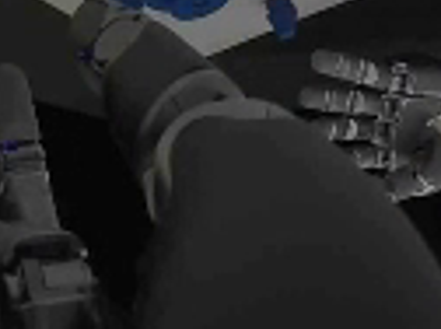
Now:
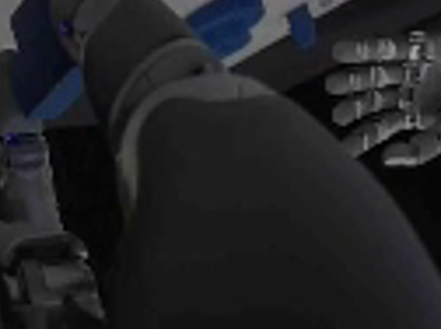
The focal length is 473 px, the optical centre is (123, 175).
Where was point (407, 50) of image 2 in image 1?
[388, 80]
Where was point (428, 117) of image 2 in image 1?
[404, 156]
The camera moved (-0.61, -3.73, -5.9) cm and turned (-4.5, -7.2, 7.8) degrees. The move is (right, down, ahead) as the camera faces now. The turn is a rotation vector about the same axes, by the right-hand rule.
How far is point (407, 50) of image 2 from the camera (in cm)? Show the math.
Same point in image 1: (388, 80)
Lens distortion: too large to triangulate
Depth ≈ 40.0 cm
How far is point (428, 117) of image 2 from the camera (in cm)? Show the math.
Same point in image 1: (404, 156)
Lens distortion: too large to triangulate
Depth ≈ 41.2 cm
